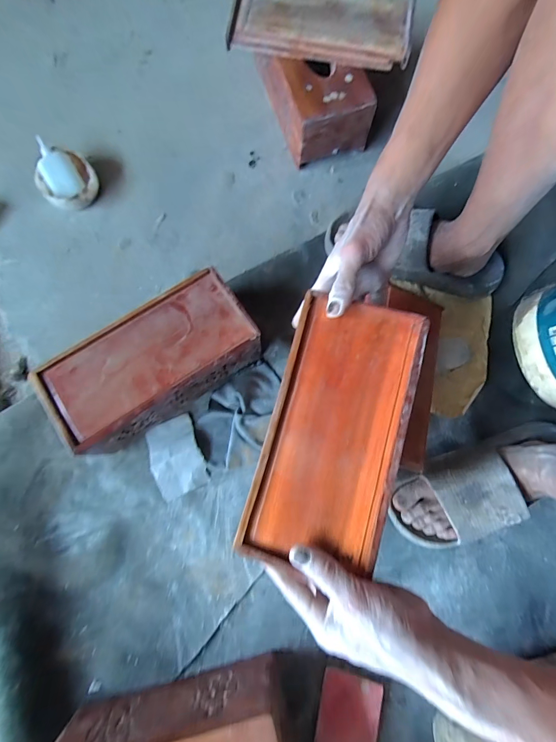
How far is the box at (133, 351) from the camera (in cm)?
45.8
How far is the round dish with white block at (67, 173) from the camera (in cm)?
55.1
